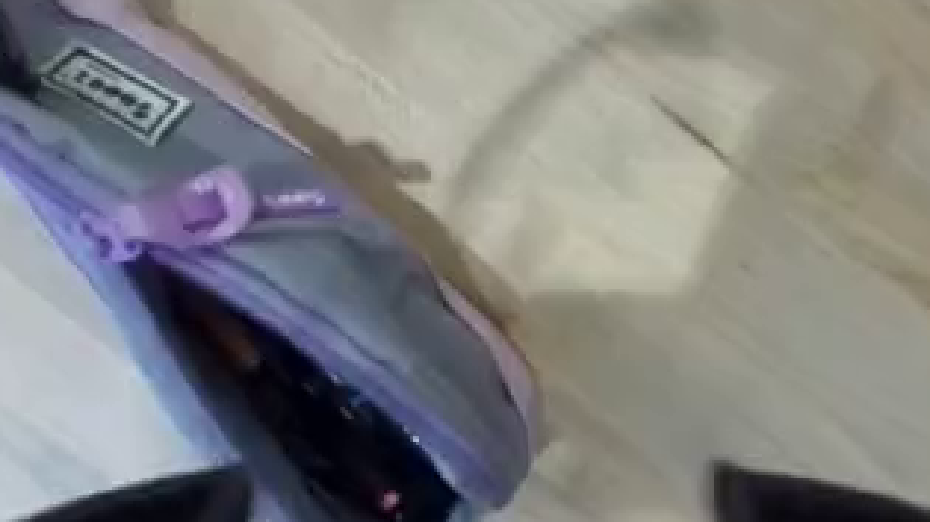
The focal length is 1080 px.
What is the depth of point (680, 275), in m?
0.343
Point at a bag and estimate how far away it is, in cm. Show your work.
Location: (255, 296)
Endpoints: (136, 356), (324, 168)
Apparent size = √((324 − 136)² + (356 − 168)²) = 266 px
True size ≈ 7.4 cm
Distance from the camera = focal length × true size / apparent size = 1080 × 7.4 / 266 = 30.0 cm
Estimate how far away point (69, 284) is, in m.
0.385
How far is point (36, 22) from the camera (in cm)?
31.1
